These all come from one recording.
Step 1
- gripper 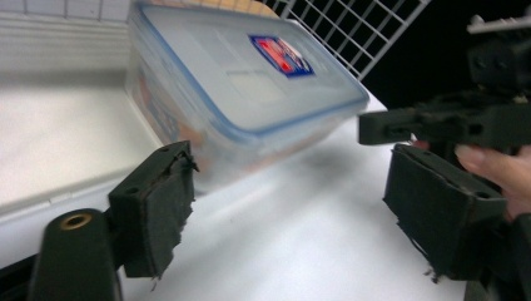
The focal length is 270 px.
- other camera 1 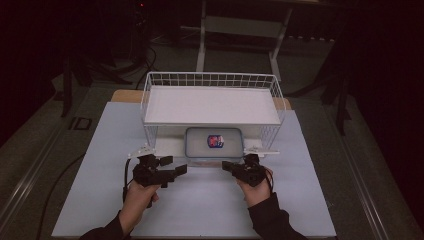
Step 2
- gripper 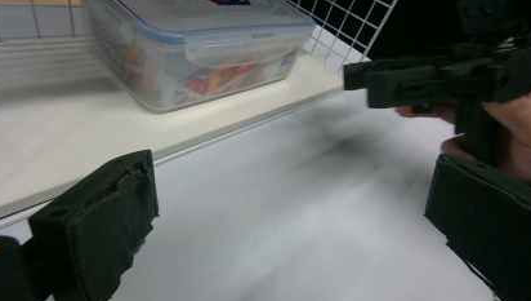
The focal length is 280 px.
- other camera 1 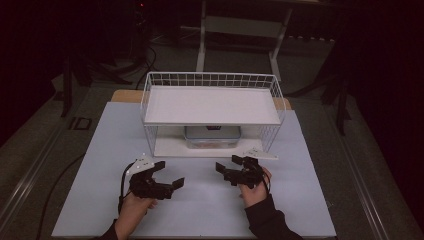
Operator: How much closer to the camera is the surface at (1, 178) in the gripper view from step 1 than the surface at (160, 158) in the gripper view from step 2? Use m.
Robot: 0.07 meters
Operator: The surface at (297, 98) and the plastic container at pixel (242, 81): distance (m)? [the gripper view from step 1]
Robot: ~0.04 meters
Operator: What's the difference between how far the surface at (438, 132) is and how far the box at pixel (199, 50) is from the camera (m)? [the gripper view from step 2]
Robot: ~0.21 meters
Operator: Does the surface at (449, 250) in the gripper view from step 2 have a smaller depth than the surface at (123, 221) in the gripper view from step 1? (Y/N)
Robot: N
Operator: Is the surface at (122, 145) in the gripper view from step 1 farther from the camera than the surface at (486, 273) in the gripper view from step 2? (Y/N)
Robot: Y
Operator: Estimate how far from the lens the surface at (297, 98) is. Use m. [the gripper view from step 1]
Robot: ~0.19 meters
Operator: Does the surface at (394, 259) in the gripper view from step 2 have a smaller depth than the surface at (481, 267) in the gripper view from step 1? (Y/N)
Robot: N
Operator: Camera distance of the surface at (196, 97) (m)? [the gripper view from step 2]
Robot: ~0.23 meters
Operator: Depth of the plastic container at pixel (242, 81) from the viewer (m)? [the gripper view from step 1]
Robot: ~0.17 meters
